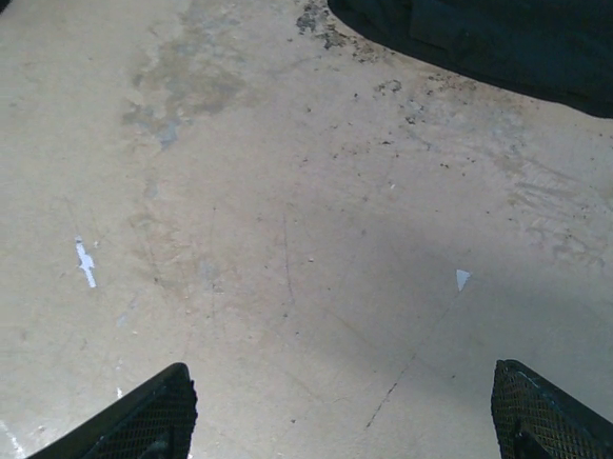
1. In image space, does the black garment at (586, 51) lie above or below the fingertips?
above
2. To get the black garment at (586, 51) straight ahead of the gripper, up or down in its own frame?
up
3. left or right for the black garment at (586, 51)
right
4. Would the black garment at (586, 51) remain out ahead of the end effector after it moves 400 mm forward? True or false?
false
